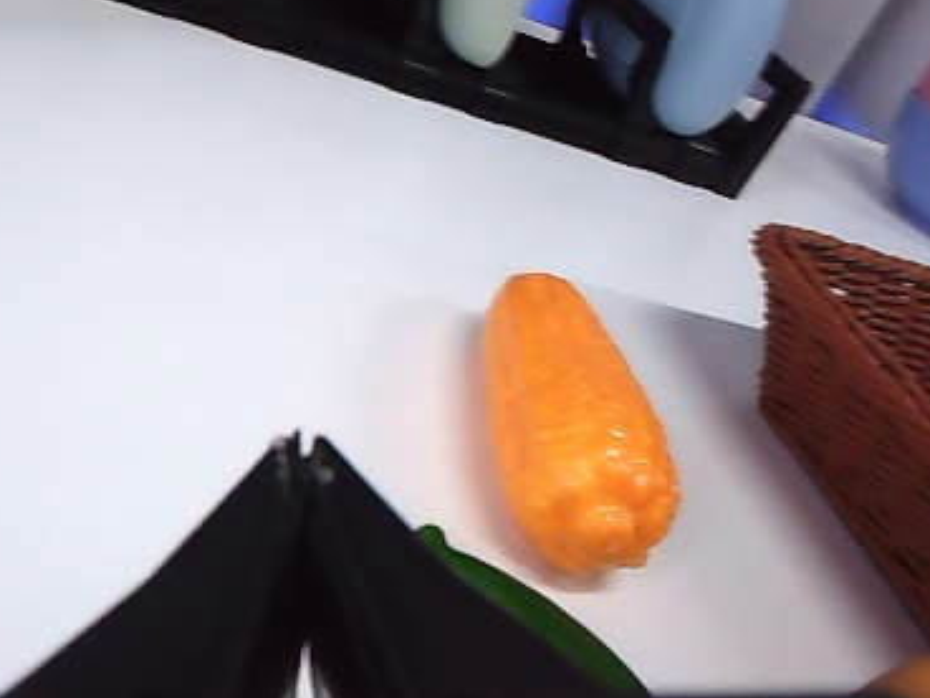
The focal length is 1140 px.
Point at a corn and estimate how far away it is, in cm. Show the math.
Pixel: (577, 426)
Edge pixels: (490, 445), (647, 400)
Span in pixels = sqrt((647 - 490)^2 + (445 - 400)^2) = 163 px
Actual span: about 4.8 cm
Distance = focal length * actual span / span in pixels = 1140 * 4.8 / 163 = 33.6 cm
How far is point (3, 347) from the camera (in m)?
0.318
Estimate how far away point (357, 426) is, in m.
0.356
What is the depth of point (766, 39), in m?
0.592
